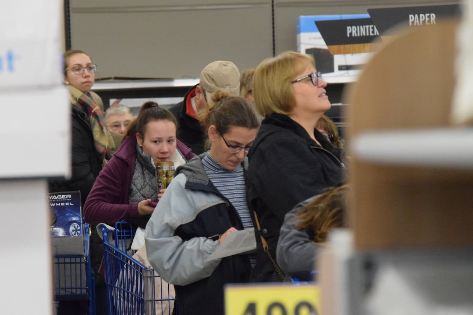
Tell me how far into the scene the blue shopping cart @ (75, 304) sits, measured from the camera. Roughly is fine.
roughly 5.1 m

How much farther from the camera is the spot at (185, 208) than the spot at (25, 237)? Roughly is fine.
roughly 1.5 m

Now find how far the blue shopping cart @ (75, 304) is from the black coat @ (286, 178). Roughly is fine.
roughly 1.9 m

